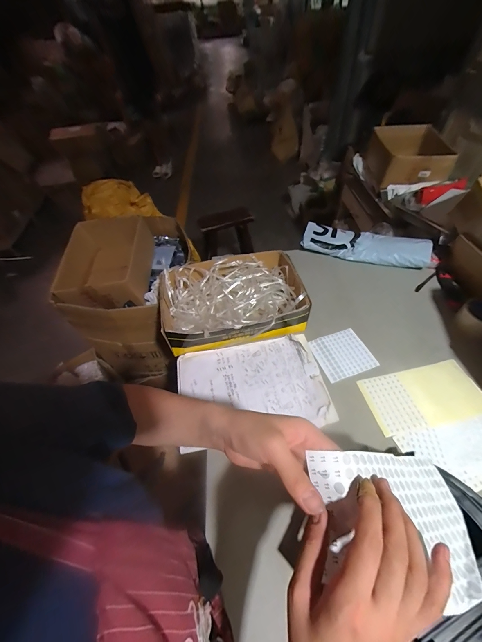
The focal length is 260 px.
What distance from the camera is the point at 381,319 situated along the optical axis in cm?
71.6

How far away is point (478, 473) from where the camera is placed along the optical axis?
1.559ft

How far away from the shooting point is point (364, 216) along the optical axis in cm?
123.7

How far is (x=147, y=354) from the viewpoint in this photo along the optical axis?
3.018ft

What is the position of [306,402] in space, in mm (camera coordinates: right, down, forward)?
(140, 174, 566)

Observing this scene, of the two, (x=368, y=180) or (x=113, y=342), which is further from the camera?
(x=368, y=180)

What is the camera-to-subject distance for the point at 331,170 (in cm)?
236.5

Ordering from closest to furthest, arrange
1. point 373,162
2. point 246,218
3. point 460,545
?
point 460,545
point 373,162
point 246,218

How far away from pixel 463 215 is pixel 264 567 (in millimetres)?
929

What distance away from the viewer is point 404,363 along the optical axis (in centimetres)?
61.9

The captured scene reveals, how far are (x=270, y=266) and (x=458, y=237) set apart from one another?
0.530 metres

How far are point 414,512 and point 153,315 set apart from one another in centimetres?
70.1

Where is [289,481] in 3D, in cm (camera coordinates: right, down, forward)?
(4.4, 14.3, 23.6)

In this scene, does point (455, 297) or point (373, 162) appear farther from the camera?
point (373, 162)

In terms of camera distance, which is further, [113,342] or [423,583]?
[113,342]

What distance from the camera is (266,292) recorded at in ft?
2.145

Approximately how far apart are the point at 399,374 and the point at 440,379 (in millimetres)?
83

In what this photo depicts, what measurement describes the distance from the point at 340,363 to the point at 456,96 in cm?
128.9

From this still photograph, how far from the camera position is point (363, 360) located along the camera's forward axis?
63.2 centimetres

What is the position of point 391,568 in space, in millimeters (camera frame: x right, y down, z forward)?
(114, 188, 200)

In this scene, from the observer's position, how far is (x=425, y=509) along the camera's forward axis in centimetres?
28.5

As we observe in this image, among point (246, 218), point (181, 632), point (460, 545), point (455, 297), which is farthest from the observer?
point (246, 218)

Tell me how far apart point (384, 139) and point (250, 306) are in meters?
1.154
